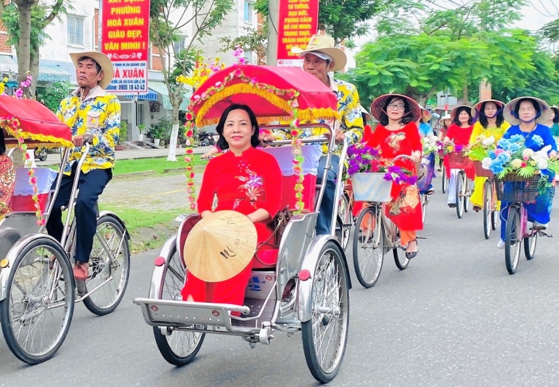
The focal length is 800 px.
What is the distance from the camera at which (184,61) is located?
98.4ft

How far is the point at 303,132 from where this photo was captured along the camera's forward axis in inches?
269

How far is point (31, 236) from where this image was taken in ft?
16.3

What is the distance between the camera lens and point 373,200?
7.28 meters

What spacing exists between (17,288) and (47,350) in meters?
0.47

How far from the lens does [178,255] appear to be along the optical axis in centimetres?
478

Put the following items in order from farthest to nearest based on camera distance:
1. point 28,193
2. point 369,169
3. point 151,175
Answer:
point 151,175 → point 369,169 → point 28,193

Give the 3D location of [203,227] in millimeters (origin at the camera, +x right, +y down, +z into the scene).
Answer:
(-416, 186, 4331)

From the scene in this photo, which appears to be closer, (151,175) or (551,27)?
(151,175)

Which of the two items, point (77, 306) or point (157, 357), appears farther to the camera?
point (77, 306)

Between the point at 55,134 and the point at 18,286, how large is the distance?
1104 mm

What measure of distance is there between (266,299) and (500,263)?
15.3ft

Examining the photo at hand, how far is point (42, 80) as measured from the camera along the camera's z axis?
1197 inches

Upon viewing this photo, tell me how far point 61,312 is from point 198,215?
68.4 inches

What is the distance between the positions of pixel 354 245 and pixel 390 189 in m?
0.61

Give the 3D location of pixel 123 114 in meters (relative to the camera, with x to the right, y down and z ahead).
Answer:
(-8.02, -4.07, 40.69)

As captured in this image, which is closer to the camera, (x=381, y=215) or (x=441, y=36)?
(x=381, y=215)

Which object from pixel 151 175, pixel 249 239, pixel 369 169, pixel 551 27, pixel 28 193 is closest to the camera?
pixel 249 239

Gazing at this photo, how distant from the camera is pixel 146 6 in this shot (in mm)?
17933

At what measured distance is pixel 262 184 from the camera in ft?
15.8

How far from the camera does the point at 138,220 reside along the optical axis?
11.0m

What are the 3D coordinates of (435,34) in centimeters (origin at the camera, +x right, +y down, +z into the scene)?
(440, -449, 2271)

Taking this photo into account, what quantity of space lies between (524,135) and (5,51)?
25.7 meters
